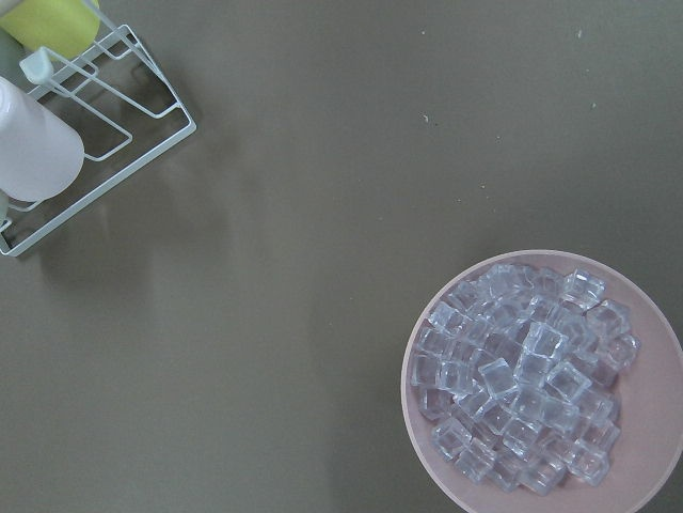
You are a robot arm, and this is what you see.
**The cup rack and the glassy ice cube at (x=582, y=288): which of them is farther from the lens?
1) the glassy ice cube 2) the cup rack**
2) the cup rack

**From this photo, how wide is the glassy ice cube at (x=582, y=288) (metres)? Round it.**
0.03 meters.

